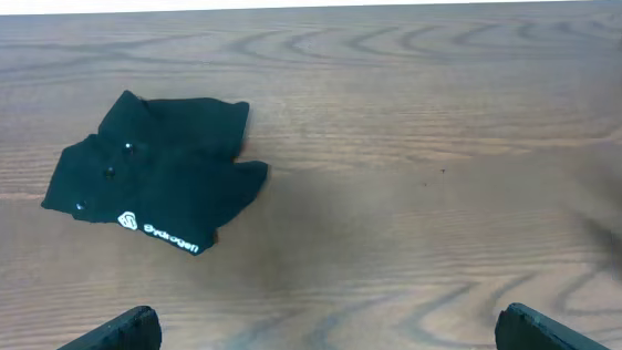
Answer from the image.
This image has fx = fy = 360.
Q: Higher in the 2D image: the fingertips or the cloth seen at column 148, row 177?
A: the cloth seen at column 148, row 177
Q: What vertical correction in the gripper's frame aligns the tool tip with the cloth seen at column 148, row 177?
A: down 8.9 cm
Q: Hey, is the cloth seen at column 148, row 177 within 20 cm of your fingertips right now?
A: no
